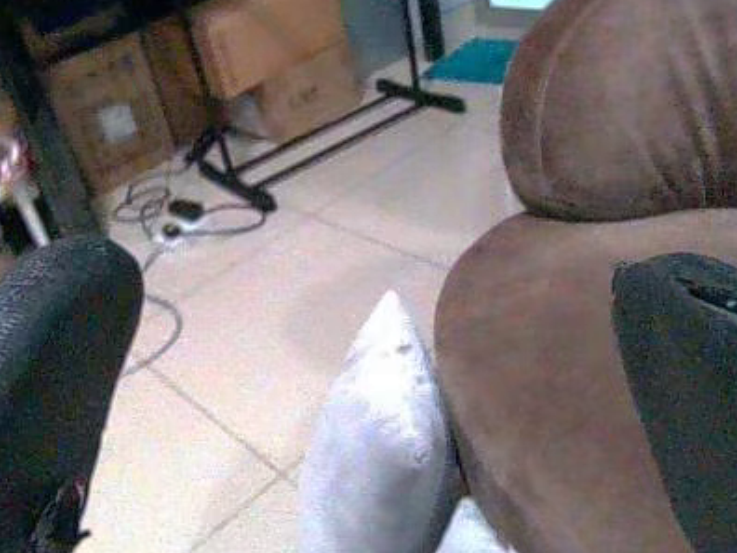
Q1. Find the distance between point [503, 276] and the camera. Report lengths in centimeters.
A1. 86.7

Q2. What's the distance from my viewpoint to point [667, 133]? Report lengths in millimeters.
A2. 894

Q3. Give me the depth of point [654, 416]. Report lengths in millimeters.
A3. 101

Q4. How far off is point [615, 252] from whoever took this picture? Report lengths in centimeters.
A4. 86.1

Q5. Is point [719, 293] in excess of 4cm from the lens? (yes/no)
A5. Yes

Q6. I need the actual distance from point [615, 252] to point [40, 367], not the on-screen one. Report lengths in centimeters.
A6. 84.8

